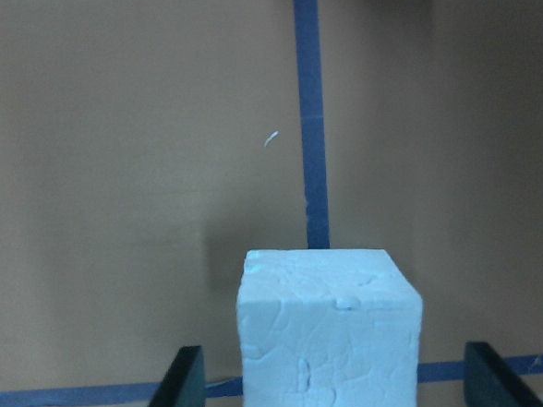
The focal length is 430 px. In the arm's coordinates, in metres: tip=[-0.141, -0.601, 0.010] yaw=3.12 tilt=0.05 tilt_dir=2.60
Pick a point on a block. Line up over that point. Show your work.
Block: pixel (329, 317)
Where the gripper would land: (331, 353)
Error right in the picture ≈ -0.004 m
Error up in the picture ≈ 0.029 m
Picture right, in the arm's axes = (cos(yaw), sin(yaw)) = (cos(3.12), sin(3.12)) = (-1.000, 0.022)
Picture up, in the arm's axes = (-sin(yaw), cos(yaw)) = (-0.022, -1.000)
Move = error right * picture right + error up * picture up = -0.004 * (-1.000, 0.022) + 0.029 * (-0.022, -1.000) = (0.003, -0.029) m
Target = tip + move = (-0.141, -0.601) + (0.003, -0.029) = (-0.138, -0.630) m
Length of the move = sqrt(0.003^2 + (-0.029)^2) = 0.029 m
Lined up to begin with (within 0.02 m)? 0.029 >= 0.02, so no
